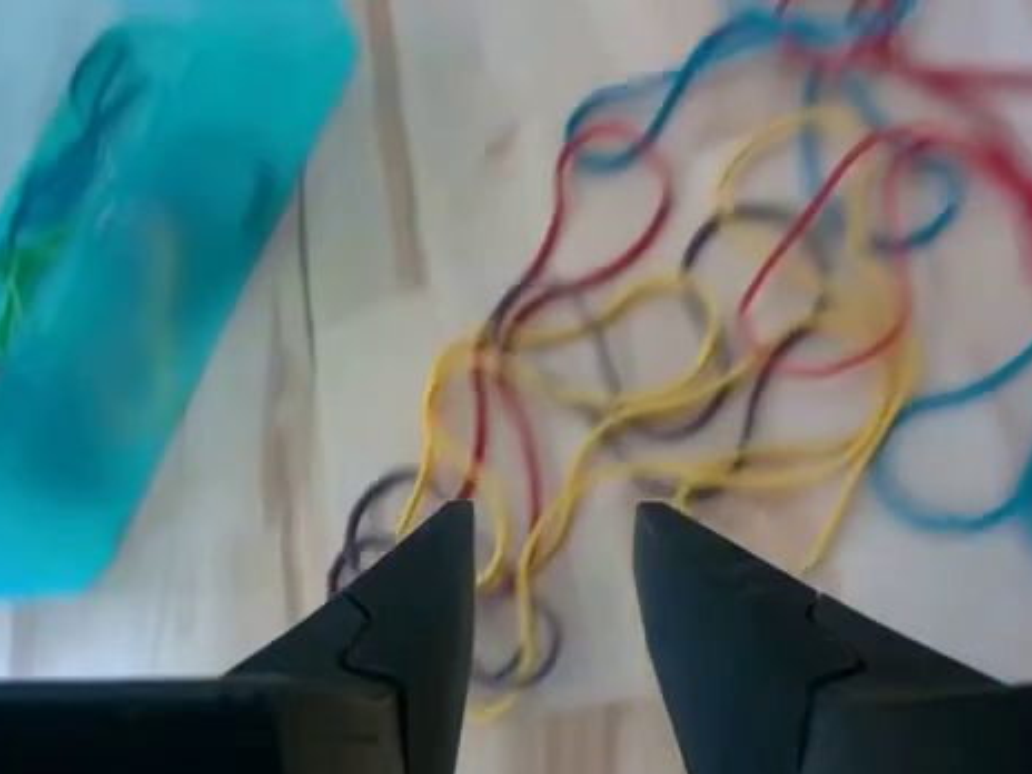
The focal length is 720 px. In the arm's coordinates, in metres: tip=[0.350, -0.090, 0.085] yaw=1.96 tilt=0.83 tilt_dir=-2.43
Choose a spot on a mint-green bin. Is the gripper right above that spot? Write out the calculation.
Mint-green bin: at (92, 296)
Where the gripper would land: (638, 609)
Offset right in the image ≈ -0.140 m
Offset up in the image ≈ 0.088 m
Image right, in the arm's axes = (cos(yaw), sin(yaw)) = (cos(1.96), sin(1.96)) = (-0.379, 0.925)
Image up, in the arm's axes = (-sin(yaw), cos(yaw)) = (-0.925, -0.379)
Move = offset right × image right + offset up × image up = -0.140 × (-0.379, 0.925) + 0.088 × (-0.925, -0.379) = (-0.028, -0.163) m
Target = tip + move = (0.350, -0.090) + (-0.028, -0.163) = (0.322, -0.253) m
Length of the move = √((-0.028)² + (-0.163)²) = 0.165 m
Lined up (within 0.02 m)? 0.165 ≥ 0.02, so no
